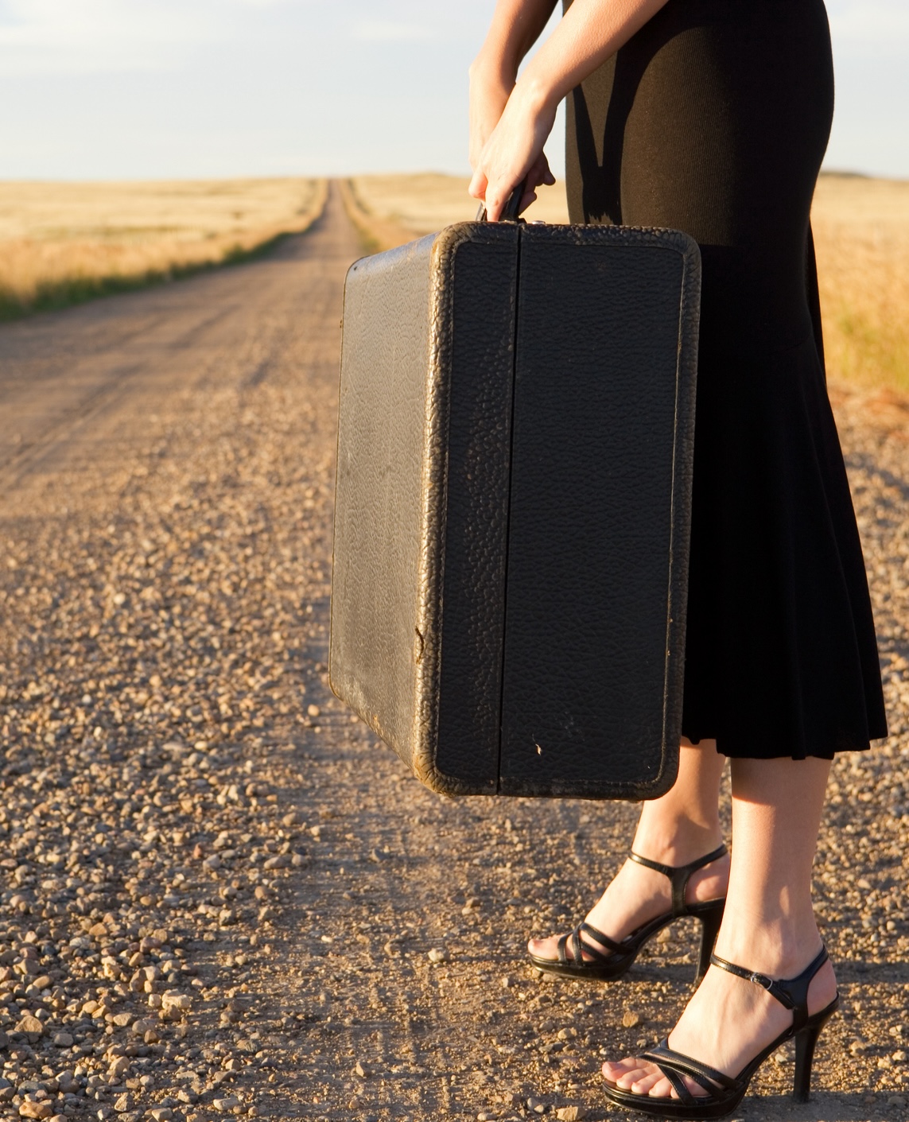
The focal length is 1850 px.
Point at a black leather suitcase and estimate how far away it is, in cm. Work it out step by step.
Pixel: (518, 505)
Endpoints: (513, 792), (522, 227)
Span in the image = sqrt((522 - 513)**2 + (792 - 227)**2) = 565 px
Actual span ~ 42.2 cm
Depth = focal length * actual span / span in the image = 1850 * 42.2 / 565 = 138.2 cm
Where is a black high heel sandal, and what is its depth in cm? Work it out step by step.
Pixel: (736, 1084)
Endpoints: (642, 1113), (837, 994)
Span in the image = sqrt((837 - 642)**2 + (1113 - 994)**2) = 228 px
Actual span ~ 18.9 cm
Depth = focal length * actual span / span in the image = 1850 * 18.9 / 228 = 153.4 cm
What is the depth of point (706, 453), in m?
1.472
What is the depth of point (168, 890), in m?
1.914
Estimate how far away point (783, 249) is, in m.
1.466
